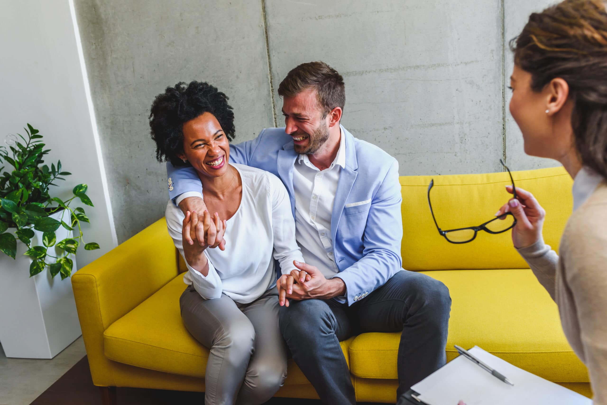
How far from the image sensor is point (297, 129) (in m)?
1.85

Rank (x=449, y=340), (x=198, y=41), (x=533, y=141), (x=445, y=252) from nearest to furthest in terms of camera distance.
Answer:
(x=533, y=141) → (x=449, y=340) → (x=445, y=252) → (x=198, y=41)

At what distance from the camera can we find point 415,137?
241cm

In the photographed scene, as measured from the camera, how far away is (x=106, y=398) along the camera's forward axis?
198cm

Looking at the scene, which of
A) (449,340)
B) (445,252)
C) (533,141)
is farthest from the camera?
(445,252)

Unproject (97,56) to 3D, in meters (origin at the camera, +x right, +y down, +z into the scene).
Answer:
(-1.16, -0.82, 2.60)

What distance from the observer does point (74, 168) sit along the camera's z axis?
272 centimetres

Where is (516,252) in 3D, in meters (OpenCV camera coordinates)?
(0.94, 0.22, 2.05)

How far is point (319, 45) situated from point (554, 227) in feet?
4.62

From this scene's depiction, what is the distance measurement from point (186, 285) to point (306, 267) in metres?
0.87

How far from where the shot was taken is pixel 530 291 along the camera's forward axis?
183cm

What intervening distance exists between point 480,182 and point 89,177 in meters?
2.15

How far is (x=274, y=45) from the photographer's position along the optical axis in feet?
7.95

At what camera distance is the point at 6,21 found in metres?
2.58

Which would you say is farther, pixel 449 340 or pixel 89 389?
pixel 89 389

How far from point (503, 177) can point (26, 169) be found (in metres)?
2.34

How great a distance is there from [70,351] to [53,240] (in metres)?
0.67

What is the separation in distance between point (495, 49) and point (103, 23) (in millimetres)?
2077

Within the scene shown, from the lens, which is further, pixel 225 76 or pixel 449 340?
pixel 225 76

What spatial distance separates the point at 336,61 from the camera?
238cm

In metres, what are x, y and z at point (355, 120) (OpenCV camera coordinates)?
(0.28, -0.43, 2.45)

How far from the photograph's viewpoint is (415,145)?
95.4 inches

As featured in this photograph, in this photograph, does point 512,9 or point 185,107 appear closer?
point 185,107
